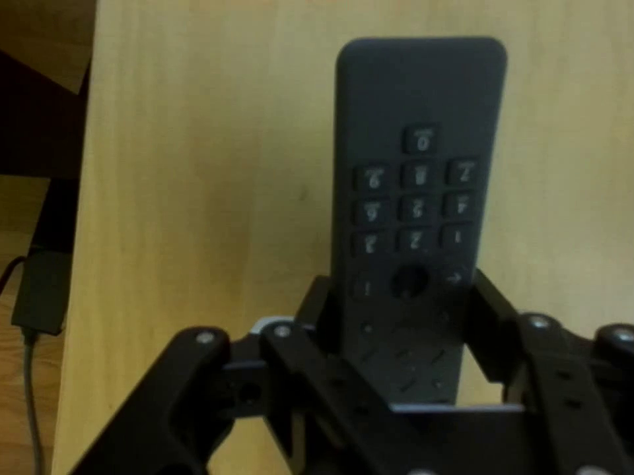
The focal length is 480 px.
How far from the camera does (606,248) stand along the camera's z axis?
0.712 feet

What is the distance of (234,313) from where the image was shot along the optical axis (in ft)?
0.633

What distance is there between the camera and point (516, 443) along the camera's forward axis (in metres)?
0.088

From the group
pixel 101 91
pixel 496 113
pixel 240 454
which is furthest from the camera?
pixel 240 454

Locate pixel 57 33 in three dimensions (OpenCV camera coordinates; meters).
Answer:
(-0.495, -0.390, 0.919)

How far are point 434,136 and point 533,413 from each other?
0.073 meters

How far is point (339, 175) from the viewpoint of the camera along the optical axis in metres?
0.136

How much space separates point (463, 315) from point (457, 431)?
7.1cm

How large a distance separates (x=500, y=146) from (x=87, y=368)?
189 mm

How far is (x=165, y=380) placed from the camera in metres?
0.102

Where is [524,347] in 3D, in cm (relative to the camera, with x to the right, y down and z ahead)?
(5.1, 2.7, 12.0)

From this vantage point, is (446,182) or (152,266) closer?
(446,182)

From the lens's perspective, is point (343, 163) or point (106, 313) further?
point (106, 313)

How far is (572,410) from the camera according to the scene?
0.285 feet

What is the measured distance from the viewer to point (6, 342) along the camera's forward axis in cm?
94.1

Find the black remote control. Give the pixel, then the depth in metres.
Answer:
[417, 217], 0.142 metres

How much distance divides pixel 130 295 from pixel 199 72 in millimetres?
89

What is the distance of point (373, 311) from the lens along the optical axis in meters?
0.153
